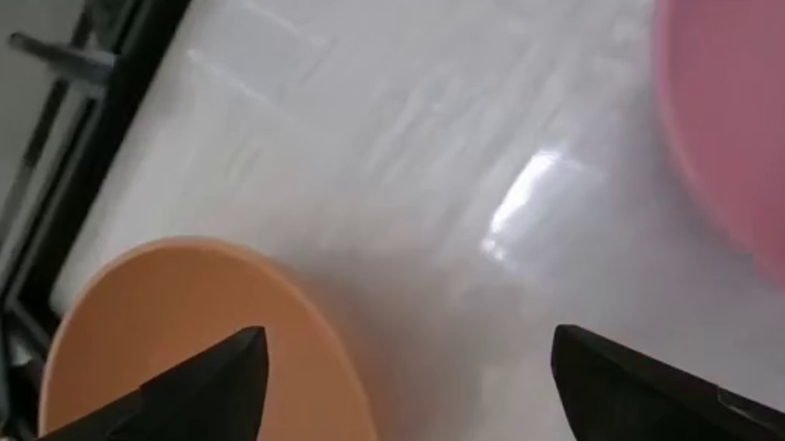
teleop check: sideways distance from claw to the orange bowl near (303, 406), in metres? 0.039 meters to the left
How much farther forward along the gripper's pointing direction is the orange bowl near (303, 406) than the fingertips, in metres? 0.104 meters
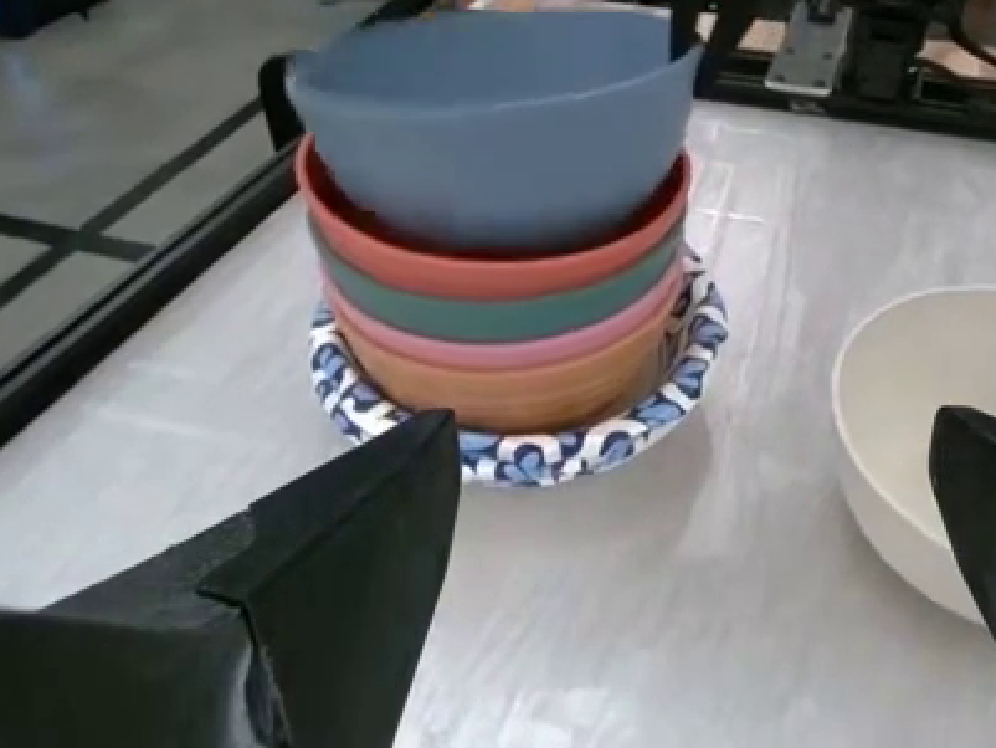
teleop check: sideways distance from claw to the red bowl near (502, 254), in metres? 0.052 meters to the left
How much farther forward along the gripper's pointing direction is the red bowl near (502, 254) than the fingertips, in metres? 0.176 meters
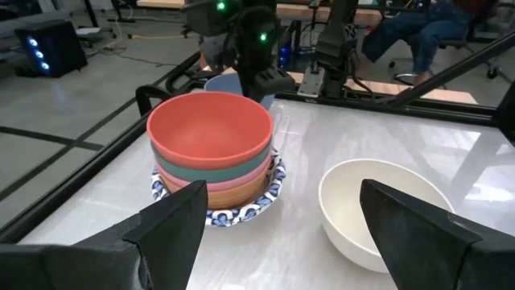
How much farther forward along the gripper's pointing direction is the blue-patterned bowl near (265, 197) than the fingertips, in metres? 0.199 meters
